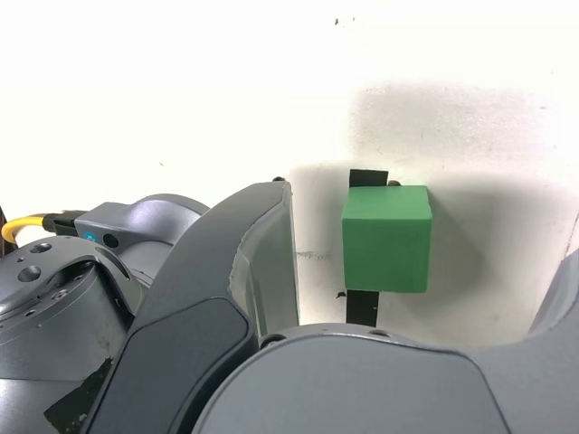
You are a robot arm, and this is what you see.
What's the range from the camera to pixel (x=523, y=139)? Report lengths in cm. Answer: It's about 16.4 centimetres away.
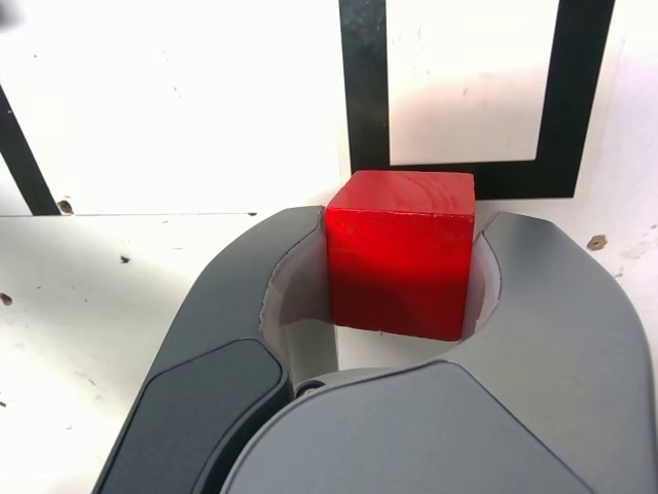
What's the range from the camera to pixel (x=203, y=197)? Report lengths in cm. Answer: It's about 20.7 centimetres away.
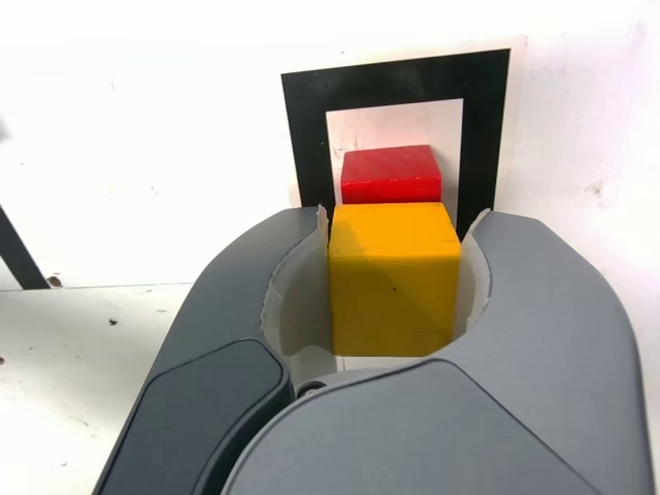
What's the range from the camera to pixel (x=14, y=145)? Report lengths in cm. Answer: It's about 20.5 centimetres away.
